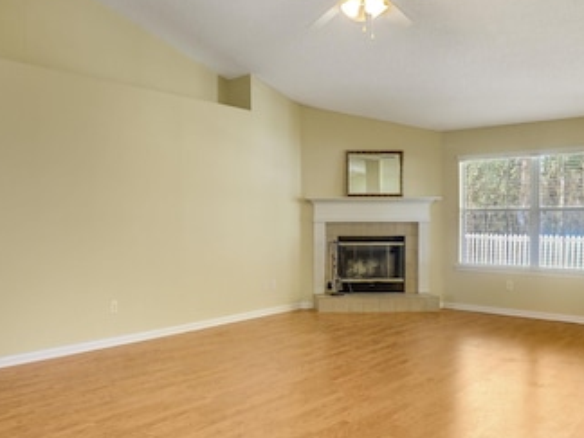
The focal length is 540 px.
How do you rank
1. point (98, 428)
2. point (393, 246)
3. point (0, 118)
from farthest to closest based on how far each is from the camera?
point (393, 246) → point (0, 118) → point (98, 428)

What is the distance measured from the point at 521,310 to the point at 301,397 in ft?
14.8

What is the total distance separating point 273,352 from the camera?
491cm

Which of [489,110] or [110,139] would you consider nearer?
[110,139]

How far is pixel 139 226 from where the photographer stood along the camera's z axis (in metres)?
5.25

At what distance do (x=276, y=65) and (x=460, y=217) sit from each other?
134 inches

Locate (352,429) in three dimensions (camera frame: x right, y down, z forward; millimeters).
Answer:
(325, 1202, 3148)

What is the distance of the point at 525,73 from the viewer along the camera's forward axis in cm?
556

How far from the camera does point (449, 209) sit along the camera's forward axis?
307 inches

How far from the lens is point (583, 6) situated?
4282mm

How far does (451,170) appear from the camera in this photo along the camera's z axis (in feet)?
25.5

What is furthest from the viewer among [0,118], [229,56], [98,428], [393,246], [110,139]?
[393,246]

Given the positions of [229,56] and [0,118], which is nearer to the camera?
[0,118]

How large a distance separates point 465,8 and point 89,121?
3329 millimetres

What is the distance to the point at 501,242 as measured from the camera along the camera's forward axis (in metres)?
7.46

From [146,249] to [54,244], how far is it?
1.01m

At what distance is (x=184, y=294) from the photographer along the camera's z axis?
572 cm

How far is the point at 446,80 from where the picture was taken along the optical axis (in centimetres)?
589

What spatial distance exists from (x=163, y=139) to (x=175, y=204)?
2.29 ft

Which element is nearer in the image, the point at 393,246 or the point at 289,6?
the point at 289,6

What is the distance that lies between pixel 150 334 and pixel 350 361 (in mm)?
2031

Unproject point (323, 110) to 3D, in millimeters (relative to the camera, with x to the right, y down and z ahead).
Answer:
(390, -1475, 7462)

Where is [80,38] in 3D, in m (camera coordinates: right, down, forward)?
(-2.06, -1.75, 4.97)
